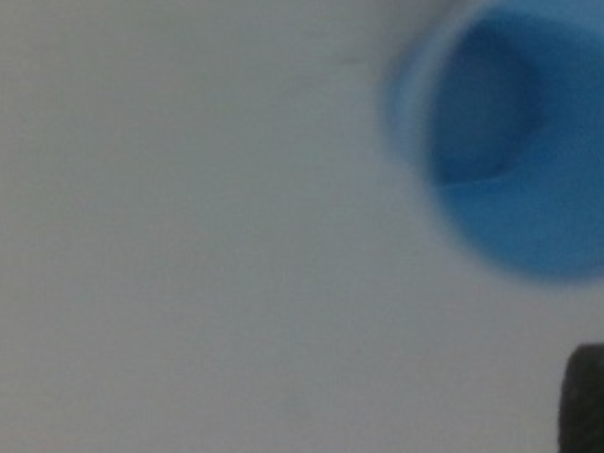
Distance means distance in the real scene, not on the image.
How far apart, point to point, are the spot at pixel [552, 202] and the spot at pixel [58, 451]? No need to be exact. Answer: Measured point to point, the spot at pixel [552, 202] and the spot at pixel [58, 451] are 153 millimetres apart.
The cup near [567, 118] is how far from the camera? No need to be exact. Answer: The depth of the cup near [567, 118] is 273 millimetres.
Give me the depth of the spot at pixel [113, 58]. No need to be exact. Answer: Relative to the camera, the spot at pixel [113, 58] sits at a depth of 270 millimetres.
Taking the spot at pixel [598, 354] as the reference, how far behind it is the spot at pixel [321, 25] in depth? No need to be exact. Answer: Depth-wise, the spot at pixel [321, 25] exceeds the spot at pixel [598, 354] by 162 millimetres.
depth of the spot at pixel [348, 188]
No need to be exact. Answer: The picture puts the spot at pixel [348, 188] at a depth of 285 millimetres.
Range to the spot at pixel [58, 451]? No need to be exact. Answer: The distance from the camera to the spot at pixel [58, 451] is 287 millimetres.
